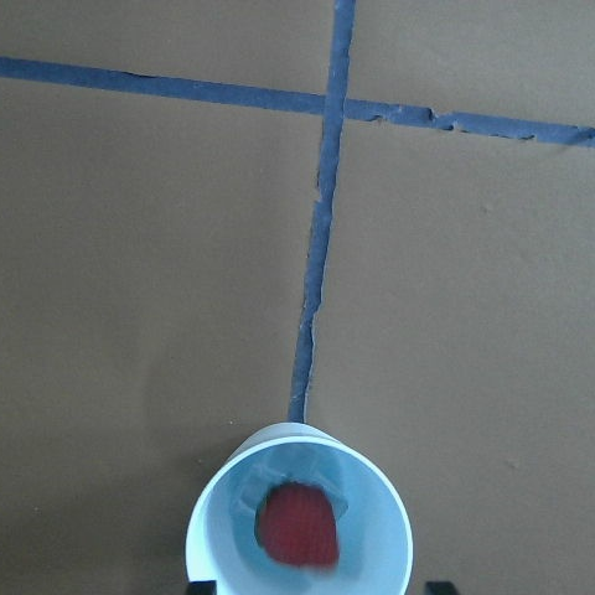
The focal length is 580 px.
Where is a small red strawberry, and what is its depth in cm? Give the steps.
Location: (295, 520)
Endpoints: (296, 482), (296, 565)
Size in the image = 565 - 482 = 83 px
Real size: about 3.5 cm
Distance = focal length * real size / size in the image = 580 * 3.5 / 83 = 24.5 cm
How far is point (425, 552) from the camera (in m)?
0.279
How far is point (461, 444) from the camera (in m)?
0.281
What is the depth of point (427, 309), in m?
0.282
